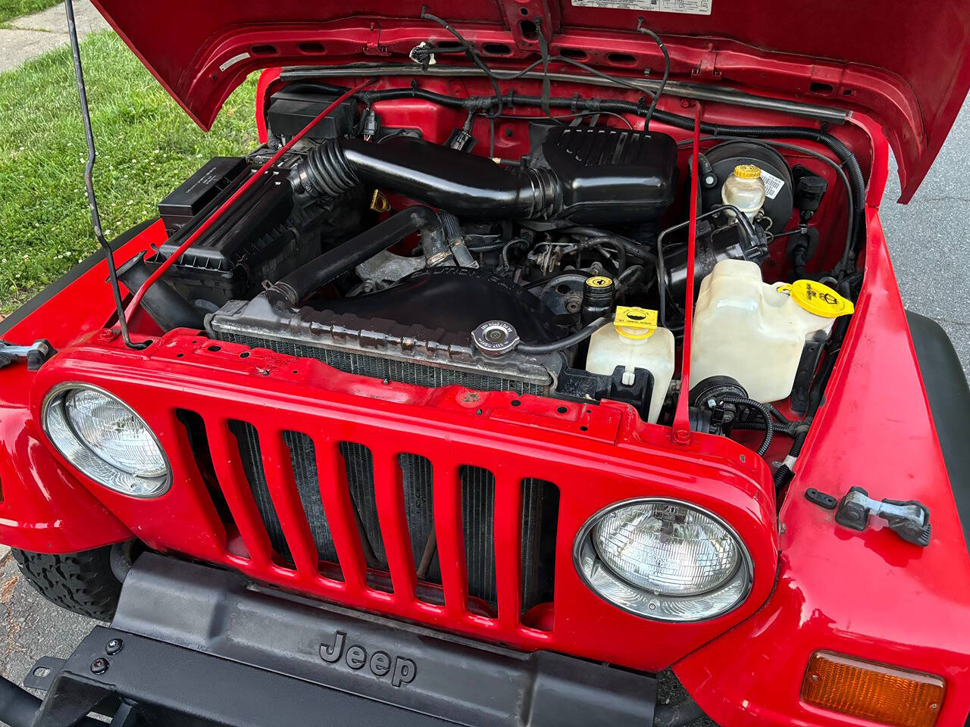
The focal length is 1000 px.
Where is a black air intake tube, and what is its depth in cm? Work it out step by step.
Position in the image: (430, 177)
Opposite edges: (301, 162), (561, 197)
Apparent size = √((561 − 301)² + (197 − 162)²) = 262 px
Real size ≈ 45.7 cm
Distance from the camera = focal length × real size / apparent size = 1000 × 45.7 / 262 = 174.4 cm
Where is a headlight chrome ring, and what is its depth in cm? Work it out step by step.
Position in the image: (653, 563)
Opposite edges: (575, 542), (752, 578)
Apparent size = √((752 − 575)² + (578 − 542)²) = 181 px
Real size ≈ 22.5 cm
Distance from the camera = focal length × real size / apparent size = 1000 × 22.5 / 181 = 124.3 cm
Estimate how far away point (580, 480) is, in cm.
119.4
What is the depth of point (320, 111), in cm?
197.8
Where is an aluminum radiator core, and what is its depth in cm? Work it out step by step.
Position in the image: (406, 332)
Opposite edges: (206, 322), (558, 335)
Apparent size = √((558 − 206)² + (335 − 322)²) = 352 px
Real size ≈ 50.3 cm
Distance from the camera = focal length × real size / apparent size = 1000 × 50.3 / 352 = 142.9 cm
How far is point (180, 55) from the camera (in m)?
1.904
